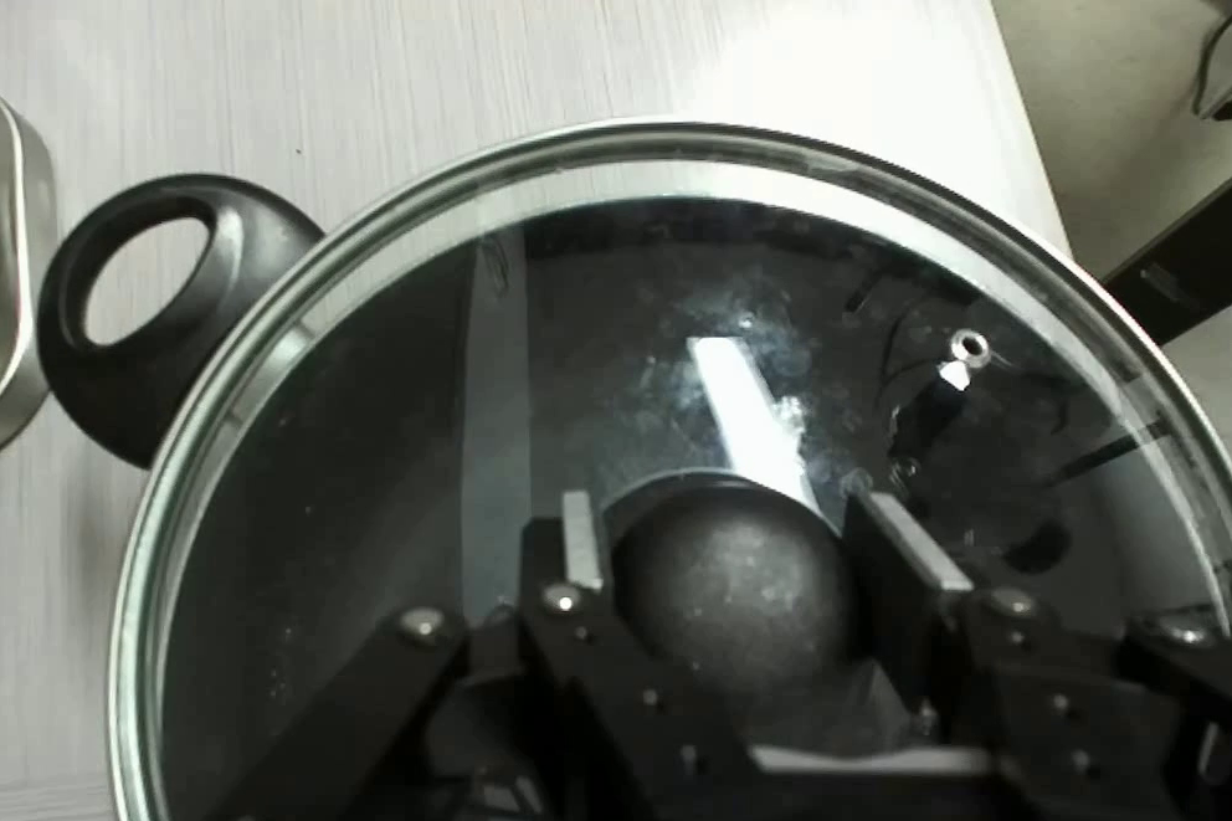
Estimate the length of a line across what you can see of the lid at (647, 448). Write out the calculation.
Physical span ≈ 24.2 cm
Edges: (132, 548), (1154, 351)
Span in the image = √((1154 − 132)² + (548 − 351)²) = 1041 px
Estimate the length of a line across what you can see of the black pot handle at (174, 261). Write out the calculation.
Physical span ≈ 7.7 cm
Edges: (65, 409), (236, 179)
Span in the image = √((236 − 65)² + (409 − 179)²) = 287 px
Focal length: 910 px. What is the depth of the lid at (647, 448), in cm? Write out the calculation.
Distance from the camera = focal length × physical span / span in the image = 910 × 24.2 / 1041 = 21.2 cm
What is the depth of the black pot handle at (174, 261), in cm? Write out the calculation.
Distance from the camera = focal length × physical span / span in the image = 910 × 7.7 / 287 = 24.4 cm
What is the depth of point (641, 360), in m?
0.23
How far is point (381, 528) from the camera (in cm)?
21.9
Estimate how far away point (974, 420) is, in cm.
21.9
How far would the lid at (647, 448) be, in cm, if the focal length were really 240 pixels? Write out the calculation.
Distance from the camera = focal length × physical span / span in the image = 240 × 24.2 / 1041 = 5.6 cm
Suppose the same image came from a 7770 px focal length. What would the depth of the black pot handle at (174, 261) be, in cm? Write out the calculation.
Distance from the camera = focal length × physical span / span in the image = 7770 × 7.7 / 287 = 208.5 cm
